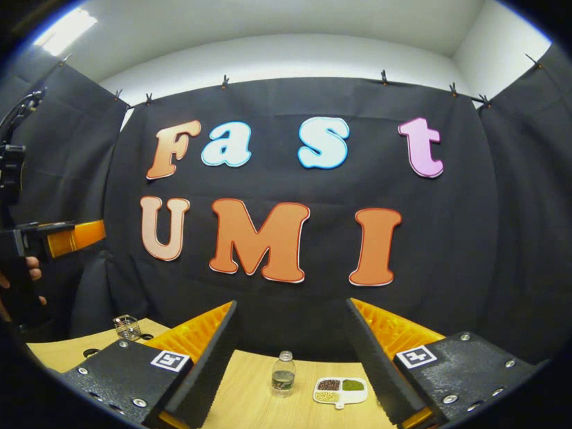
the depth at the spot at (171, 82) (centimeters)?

Roughly 80.3 cm

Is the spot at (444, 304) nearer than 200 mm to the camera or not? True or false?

False

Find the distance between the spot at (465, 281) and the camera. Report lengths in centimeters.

Roughly 45.5 cm

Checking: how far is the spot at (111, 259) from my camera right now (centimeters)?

Roughly 74.9 cm

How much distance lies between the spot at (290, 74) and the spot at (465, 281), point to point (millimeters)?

Roughly 1017 mm

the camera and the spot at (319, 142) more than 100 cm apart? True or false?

False

